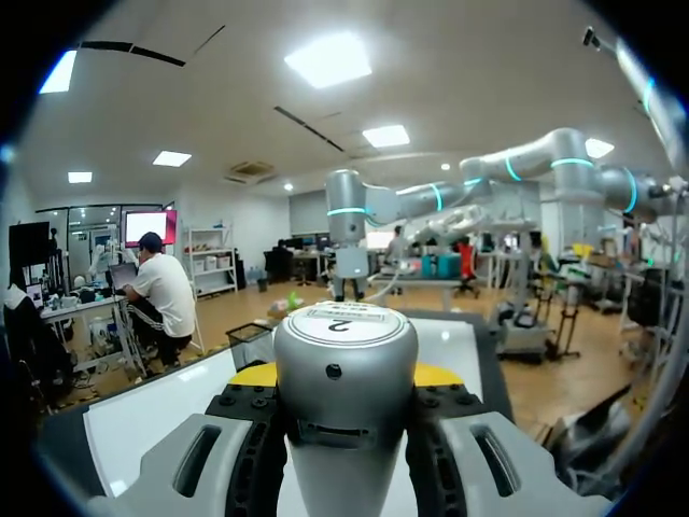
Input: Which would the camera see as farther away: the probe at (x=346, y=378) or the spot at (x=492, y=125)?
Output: The more distant is the spot at (x=492, y=125).
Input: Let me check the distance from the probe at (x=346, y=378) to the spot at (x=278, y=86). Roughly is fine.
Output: About 2.5 m apart.
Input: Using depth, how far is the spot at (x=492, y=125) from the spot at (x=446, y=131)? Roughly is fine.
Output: Somewhere around 0.7 m.
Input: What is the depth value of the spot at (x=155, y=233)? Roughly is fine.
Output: Estimated at 1.3 m.
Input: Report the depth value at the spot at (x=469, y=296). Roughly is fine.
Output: Roughly 3.7 m from the viewpoint.
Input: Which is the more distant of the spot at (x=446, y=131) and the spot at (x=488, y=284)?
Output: Probably the spot at (x=488, y=284).
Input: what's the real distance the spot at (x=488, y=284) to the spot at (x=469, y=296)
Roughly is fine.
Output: Roughly 0.9 m in a straight line.
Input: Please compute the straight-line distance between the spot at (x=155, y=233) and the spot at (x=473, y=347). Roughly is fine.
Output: Roughly 2.0 m in a straight line.
